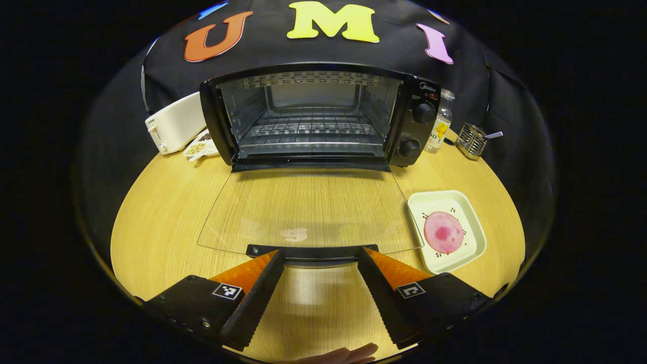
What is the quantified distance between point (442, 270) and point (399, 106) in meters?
0.243

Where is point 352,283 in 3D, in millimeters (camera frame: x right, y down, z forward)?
(33, 121, 142)

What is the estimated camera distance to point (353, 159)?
9.57 inches

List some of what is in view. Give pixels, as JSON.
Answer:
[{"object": "bench", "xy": [162, 212]}, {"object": "plate", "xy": [472, 225]}, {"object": "oven", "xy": [313, 119]}]

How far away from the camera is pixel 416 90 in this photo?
0.143 meters

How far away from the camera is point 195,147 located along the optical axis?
0.310 metres

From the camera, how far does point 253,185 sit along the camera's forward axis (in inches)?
9.61

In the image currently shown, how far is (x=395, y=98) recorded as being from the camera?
0.167m

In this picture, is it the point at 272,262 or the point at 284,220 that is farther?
the point at 284,220

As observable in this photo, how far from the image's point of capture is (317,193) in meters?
0.232

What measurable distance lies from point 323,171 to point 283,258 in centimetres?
16.8

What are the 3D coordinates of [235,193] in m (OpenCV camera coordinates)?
(-0.137, 0.015, 0.232)

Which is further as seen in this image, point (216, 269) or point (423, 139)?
point (423, 139)

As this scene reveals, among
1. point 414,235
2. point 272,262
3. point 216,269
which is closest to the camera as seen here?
point 272,262

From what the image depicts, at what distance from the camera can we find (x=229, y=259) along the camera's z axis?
0.155 m

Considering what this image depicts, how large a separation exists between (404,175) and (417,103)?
14.4cm

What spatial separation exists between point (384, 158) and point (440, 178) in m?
0.137

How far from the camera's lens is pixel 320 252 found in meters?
0.157
